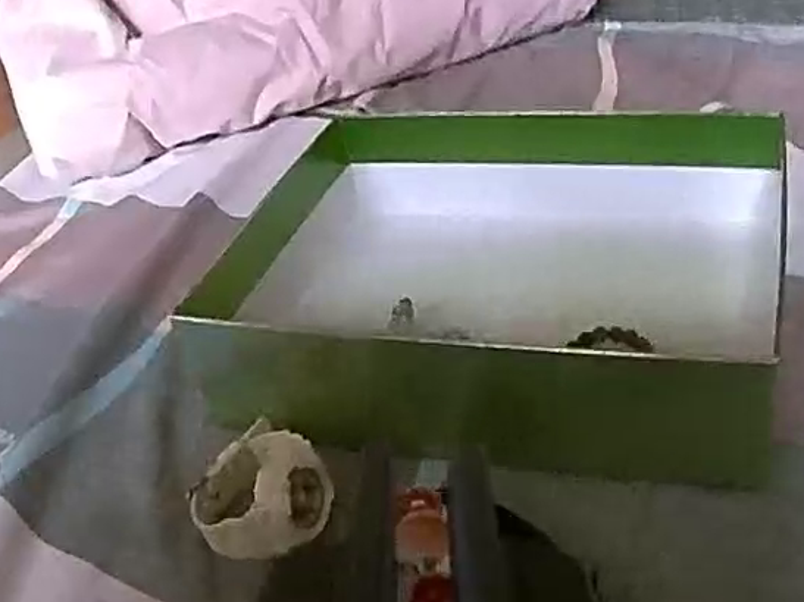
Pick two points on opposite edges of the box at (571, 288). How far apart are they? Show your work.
True size ≈ 29.1 cm
Endpoints: (215, 266), (780, 302)
Size in pixels = sqrt((780 - 215)^2 + (302 - 266)^2) = 566 px
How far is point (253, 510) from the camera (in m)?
0.36
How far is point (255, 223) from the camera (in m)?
0.48
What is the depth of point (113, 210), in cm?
66.2
